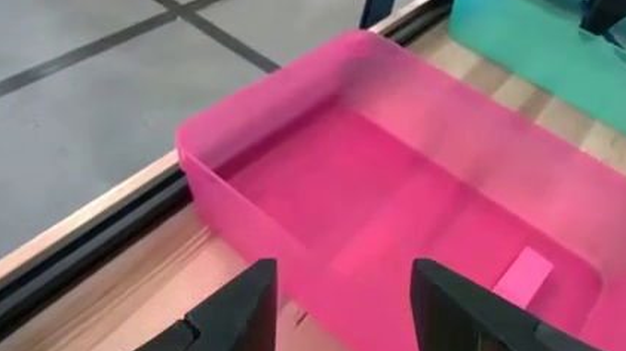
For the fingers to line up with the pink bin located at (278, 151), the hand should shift 34 millimeters to the left.
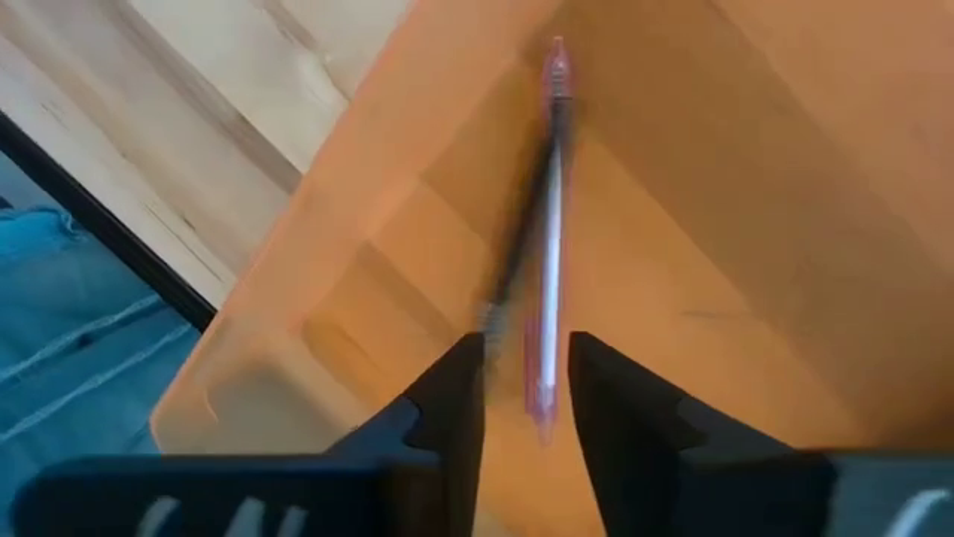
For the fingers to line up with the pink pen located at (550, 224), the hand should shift 10 millimeters to the right.
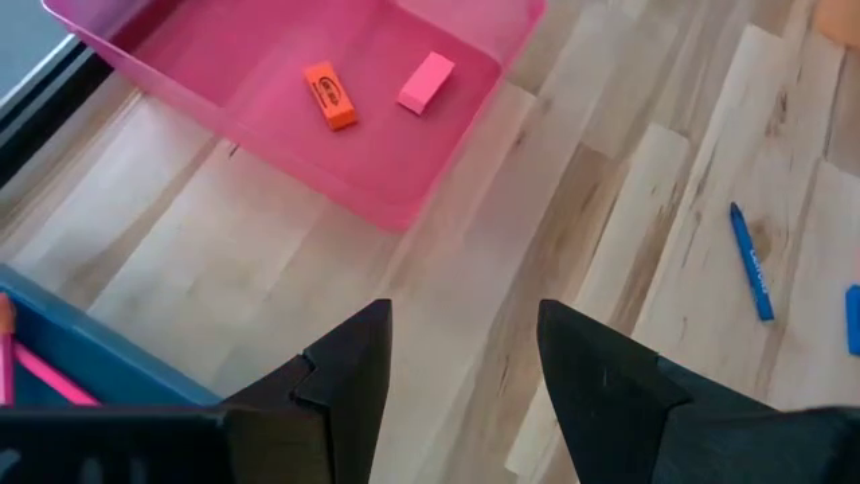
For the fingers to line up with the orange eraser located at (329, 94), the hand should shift 85 millimeters to the left.
